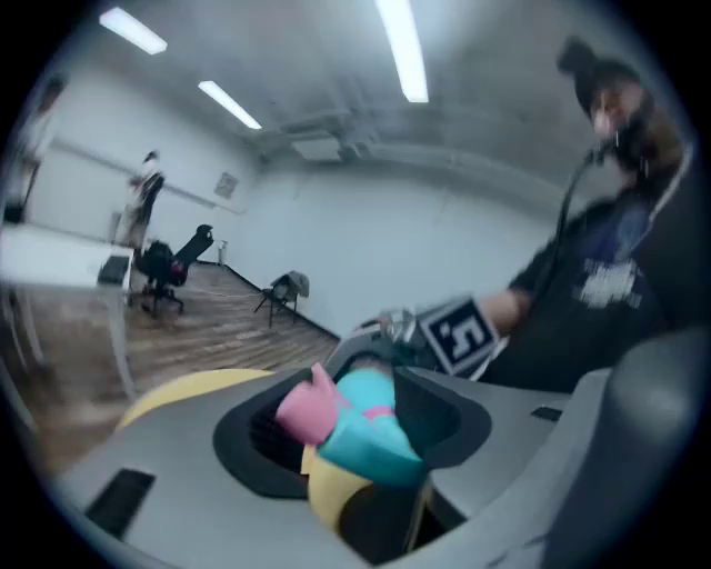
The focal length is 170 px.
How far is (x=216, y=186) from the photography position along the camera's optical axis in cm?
323.4

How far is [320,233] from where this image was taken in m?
3.07

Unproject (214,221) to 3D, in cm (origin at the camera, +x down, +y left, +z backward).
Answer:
(-163.7, 382.8, -360.3)

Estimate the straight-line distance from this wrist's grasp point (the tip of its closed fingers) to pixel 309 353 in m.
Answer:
2.29

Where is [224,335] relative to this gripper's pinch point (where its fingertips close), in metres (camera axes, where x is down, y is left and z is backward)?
(0.581, 1.583, -1.551)

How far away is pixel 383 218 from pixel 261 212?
3.20 metres

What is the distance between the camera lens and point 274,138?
3022mm

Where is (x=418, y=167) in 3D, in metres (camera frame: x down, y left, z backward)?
(-1.999, -1.067, -2.491)

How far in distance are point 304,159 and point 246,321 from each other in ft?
12.59

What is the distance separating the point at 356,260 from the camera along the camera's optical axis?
2.76 meters

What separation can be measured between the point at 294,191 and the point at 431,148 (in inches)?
116.12

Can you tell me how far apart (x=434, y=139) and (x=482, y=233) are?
1800 mm

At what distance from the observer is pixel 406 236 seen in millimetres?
2500

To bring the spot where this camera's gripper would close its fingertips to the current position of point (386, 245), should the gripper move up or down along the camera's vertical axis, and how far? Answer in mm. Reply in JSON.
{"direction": "up", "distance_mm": 644}

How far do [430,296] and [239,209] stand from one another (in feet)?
17.48

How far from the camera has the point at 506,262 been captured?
1.94 metres

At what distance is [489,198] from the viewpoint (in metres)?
2.05

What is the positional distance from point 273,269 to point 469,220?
3776mm

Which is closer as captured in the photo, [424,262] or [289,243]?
[424,262]

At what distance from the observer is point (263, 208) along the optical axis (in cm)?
379.5

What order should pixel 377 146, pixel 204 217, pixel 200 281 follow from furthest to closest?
1. pixel 204 217
2. pixel 200 281
3. pixel 377 146

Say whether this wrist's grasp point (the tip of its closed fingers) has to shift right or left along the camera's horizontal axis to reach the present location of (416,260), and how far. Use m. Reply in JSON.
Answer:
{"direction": "right", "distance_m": 0.878}

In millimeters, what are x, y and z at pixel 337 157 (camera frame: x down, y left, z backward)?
(-2420, 378, -2802)

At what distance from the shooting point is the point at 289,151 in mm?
3590

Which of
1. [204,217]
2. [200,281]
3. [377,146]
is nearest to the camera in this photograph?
[377,146]

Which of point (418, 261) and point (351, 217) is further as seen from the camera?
point (351, 217)
